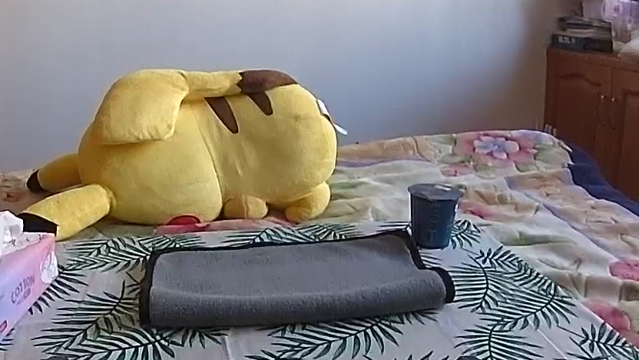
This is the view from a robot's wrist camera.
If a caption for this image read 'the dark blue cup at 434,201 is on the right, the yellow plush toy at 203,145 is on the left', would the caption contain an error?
no
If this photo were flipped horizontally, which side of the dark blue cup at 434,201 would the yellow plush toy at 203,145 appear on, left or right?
right
